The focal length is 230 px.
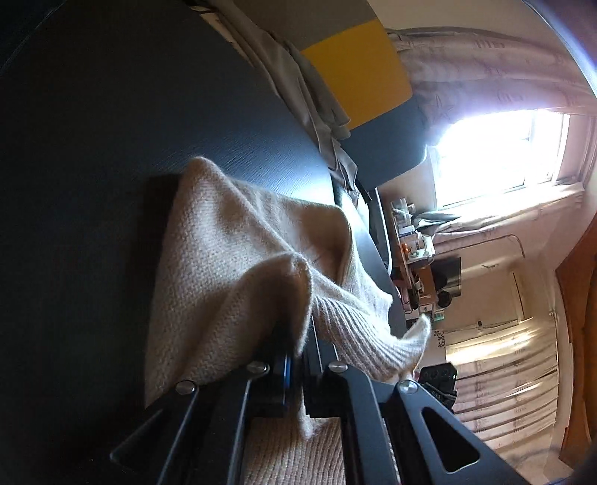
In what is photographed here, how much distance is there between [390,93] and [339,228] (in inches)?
33.21

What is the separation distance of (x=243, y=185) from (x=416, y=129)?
3.373ft

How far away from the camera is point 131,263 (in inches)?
3.02

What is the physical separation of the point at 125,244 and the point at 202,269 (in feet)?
0.132

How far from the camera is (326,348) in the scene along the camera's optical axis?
9.5 cm

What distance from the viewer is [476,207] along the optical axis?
1.414 metres

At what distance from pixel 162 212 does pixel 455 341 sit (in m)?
3.518

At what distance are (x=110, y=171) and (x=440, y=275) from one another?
297.7 cm

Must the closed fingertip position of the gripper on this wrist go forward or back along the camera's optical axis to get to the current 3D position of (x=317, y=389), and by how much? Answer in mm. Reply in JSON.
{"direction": "back", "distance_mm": 55}

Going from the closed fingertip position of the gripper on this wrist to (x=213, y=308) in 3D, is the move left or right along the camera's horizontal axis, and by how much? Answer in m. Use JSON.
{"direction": "left", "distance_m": 0.039}

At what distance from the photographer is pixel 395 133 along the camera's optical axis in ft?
2.682

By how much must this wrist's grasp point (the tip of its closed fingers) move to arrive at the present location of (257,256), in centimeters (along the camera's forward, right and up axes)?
(0.8, -2.2, 3.6)

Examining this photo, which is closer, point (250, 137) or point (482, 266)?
point (250, 137)

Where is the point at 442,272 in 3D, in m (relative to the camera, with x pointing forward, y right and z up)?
(2.361, 1.807, -0.181)

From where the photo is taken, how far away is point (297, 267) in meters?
0.116

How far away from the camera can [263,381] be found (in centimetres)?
7.7

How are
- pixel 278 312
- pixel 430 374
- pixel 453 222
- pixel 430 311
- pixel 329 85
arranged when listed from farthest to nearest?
pixel 430 311
pixel 453 222
pixel 329 85
pixel 430 374
pixel 278 312

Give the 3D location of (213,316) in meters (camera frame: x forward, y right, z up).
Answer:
(0.103, -0.039, -0.028)

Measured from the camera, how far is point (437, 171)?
50.26 inches

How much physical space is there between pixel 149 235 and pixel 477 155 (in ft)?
5.936

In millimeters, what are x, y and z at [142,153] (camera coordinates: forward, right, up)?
(88, -76, 52)

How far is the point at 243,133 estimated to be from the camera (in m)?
0.170

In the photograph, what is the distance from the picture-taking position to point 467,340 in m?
2.358

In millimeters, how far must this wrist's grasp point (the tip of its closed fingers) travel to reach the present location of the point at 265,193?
95

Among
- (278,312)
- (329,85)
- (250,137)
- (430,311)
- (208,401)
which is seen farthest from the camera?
(430,311)

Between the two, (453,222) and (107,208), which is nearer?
(107,208)

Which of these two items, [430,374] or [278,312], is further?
[430,374]
